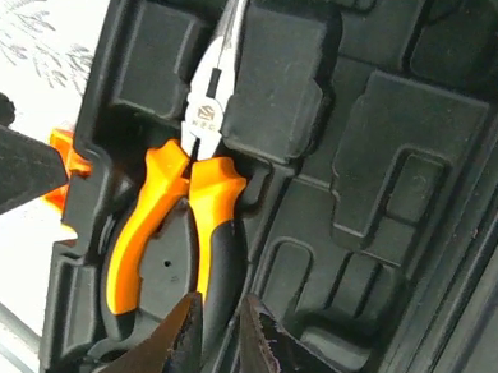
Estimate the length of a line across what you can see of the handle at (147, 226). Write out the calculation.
True size ~ 7.8 cm
Opposite edges: (116, 315), (177, 142)
Size in pixels = sqrt((177 - 116)**2 + (315 - 142)**2) = 183 px
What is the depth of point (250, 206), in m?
0.20
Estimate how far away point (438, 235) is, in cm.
15.6
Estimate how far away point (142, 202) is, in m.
0.20
